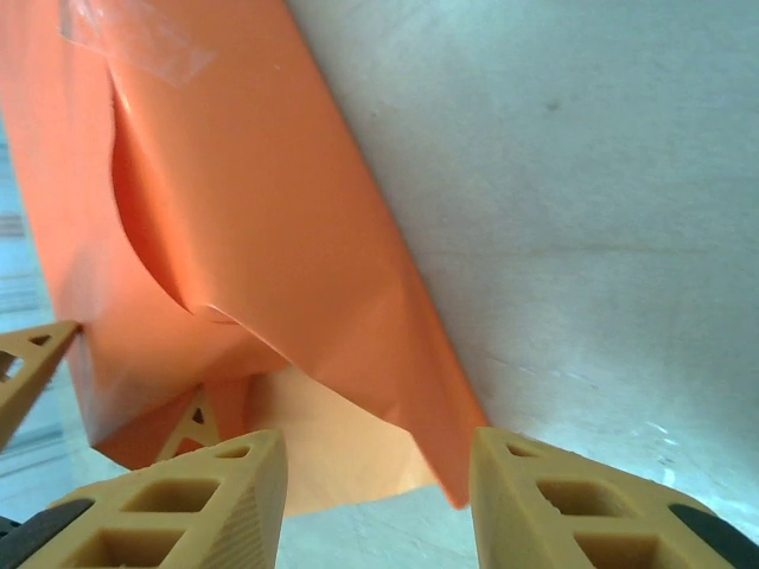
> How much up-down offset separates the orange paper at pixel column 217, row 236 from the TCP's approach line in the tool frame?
0.032 metres up relative to the gripper axis.
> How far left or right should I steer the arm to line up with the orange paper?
0.039 metres left, roughly.
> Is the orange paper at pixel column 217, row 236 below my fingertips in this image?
No.
